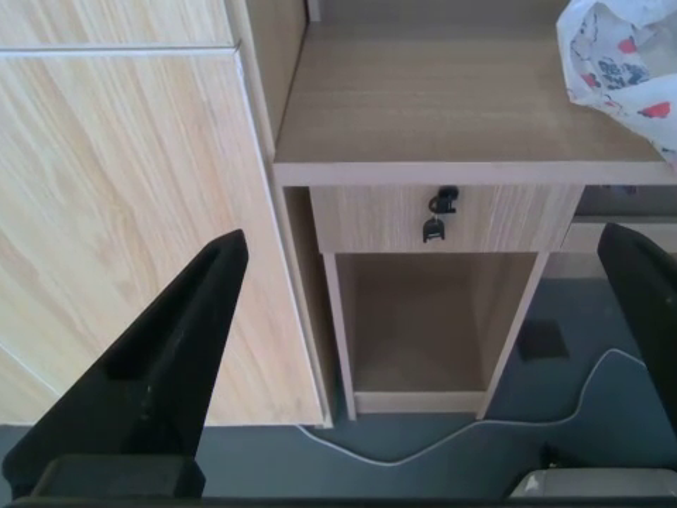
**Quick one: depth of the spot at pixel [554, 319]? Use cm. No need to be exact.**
112 centimetres

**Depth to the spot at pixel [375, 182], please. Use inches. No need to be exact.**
18 inches

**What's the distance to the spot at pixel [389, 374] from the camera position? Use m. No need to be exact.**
0.94 metres

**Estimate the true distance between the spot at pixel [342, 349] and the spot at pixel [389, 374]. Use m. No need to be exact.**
0.21 metres

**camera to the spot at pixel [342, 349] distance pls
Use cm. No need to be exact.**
78 centimetres

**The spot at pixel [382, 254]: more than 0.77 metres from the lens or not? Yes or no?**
yes

